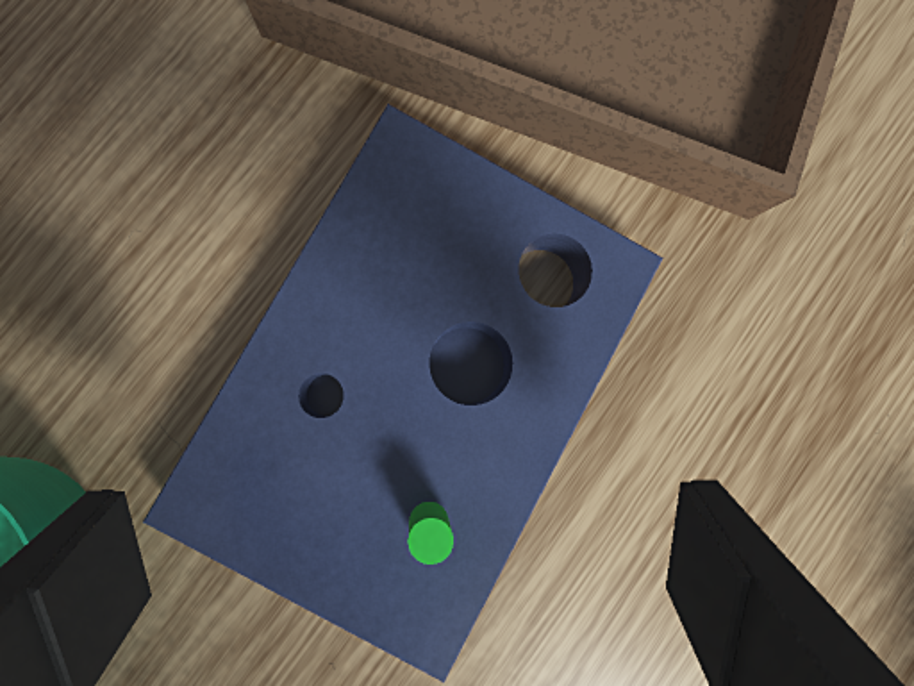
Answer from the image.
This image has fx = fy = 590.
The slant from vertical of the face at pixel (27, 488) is 2°.
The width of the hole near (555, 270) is 2 cm.
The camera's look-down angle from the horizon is 84°.
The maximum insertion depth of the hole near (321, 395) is 1 cm.
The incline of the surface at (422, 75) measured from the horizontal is 90°.
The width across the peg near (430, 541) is 1 cm.
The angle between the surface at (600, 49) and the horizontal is 0°.
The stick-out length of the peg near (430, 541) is 2 cm.
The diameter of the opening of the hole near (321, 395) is 1 cm.
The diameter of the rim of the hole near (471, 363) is 2 cm.
